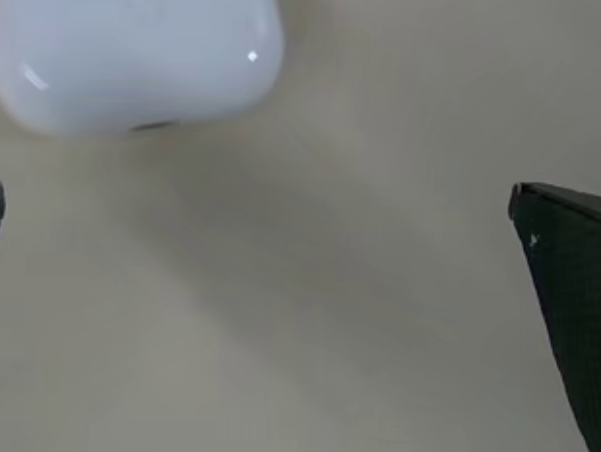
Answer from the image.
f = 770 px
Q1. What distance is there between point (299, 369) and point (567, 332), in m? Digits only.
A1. 0.052

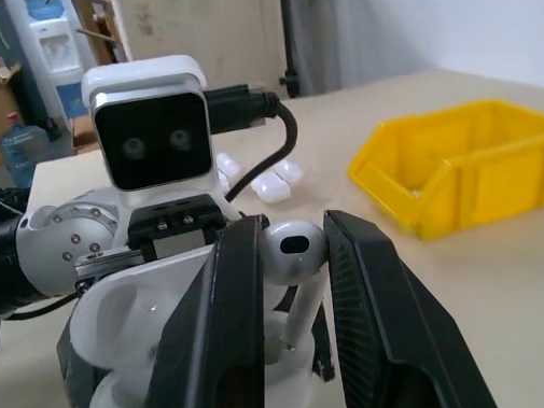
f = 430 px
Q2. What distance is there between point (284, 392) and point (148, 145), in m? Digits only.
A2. 0.098

